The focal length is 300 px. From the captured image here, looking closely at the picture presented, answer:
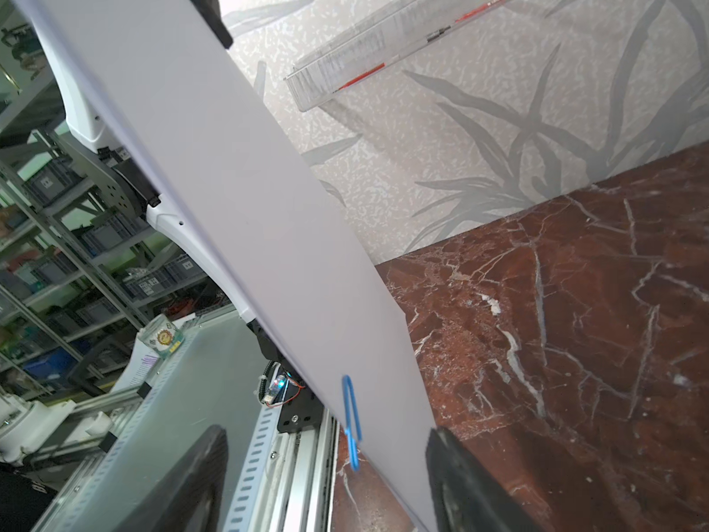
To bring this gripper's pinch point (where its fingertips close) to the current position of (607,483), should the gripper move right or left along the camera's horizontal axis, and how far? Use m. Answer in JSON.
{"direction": "right", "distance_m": 0.211}

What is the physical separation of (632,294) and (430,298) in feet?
0.792

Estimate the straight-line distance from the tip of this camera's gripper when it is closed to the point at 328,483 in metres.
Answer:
0.319

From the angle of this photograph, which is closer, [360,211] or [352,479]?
[352,479]

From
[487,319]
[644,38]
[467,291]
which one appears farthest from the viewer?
[644,38]

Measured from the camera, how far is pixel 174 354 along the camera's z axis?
2.564 ft

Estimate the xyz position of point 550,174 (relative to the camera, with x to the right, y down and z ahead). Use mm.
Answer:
(391, -172, 649)

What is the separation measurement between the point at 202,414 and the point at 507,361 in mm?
511

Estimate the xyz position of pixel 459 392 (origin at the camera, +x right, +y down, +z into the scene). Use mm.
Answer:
(124, 141, 372)

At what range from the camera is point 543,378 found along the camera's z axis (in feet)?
1.139

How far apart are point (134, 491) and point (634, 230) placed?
83.8 centimetres

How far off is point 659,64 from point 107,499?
1.145 metres

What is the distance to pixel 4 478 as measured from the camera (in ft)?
1.797

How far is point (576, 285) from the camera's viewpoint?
1.391 ft

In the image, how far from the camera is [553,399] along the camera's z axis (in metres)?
0.326

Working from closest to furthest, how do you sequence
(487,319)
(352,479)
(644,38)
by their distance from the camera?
(352,479) → (487,319) → (644,38)

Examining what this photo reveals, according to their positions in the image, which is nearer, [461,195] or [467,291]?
[467,291]

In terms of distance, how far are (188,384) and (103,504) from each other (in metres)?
0.220

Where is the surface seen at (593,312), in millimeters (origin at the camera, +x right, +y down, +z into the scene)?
(280, 52, 385)

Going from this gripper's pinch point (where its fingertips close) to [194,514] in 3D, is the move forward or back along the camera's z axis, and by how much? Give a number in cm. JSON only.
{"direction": "back", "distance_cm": 2.5}

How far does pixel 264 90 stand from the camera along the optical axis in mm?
600

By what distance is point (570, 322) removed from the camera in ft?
1.266

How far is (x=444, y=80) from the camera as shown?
58.0 cm

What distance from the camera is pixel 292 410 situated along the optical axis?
1.437ft

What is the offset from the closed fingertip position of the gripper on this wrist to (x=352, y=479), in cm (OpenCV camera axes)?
(0.5, 17.5, 24.5)

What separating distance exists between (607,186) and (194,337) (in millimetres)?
972
